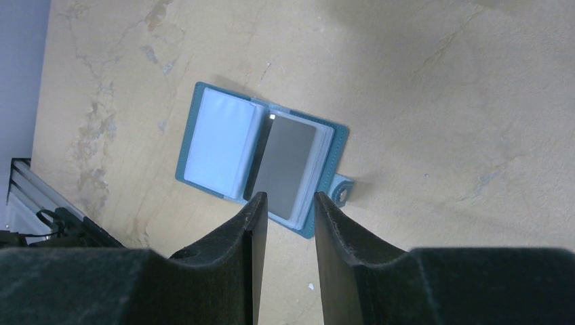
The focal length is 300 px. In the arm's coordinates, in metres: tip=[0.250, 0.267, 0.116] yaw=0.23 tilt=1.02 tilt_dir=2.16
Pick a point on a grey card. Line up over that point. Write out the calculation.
Grey card: at (292, 135)
Where the gripper would land: (355, 189)
Error right in the image ≈ -0.052 m
Error up in the image ≈ 0.046 m
Image right, in the arm's axes = (cos(yaw), sin(yaw)) = (cos(0.23), sin(0.23)) = (0.974, 0.228)
Image up, in the arm's axes = (-sin(yaw), cos(yaw)) = (-0.228, 0.974)
Move = error right × image right + error up × image up = -0.052 × (0.974, 0.228) + 0.046 × (-0.228, 0.974) = (-0.061, 0.033) m
New position = tip + move = (0.250, 0.267) + (-0.061, 0.033) = (0.189, 0.300) m
Distance to move = √((-0.061)² + 0.033²) = 0.069 m
Lined up to begin with (within 0.02 m)? 0.069 ≥ 0.02, so no
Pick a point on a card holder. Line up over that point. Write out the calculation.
Card holder: at (230, 166)
Where the gripper would land: (355, 189)
Error right in the image ≈ -0.116 m
Error up in the image ≈ 0.020 m
Image right, in the arm's axes = (cos(yaw), sin(yaw)) = (cos(0.23), sin(0.23)) = (0.974, 0.228)
Image up, in the arm's axes = (-sin(yaw), cos(yaw)) = (-0.228, 0.974)
Move = error right × image right + error up × image up = -0.116 × (0.974, 0.228) + 0.020 × (-0.228, 0.974) = (-0.118, -0.007) m
New position = tip + move = (0.250, 0.267) + (-0.118, -0.007) = (0.132, 0.260) m
Distance to move = √((-0.118)² + (-0.007)²) = 0.118 m
Lined up to begin with (within 0.02 m)? 0.118 ≥ 0.02, so no
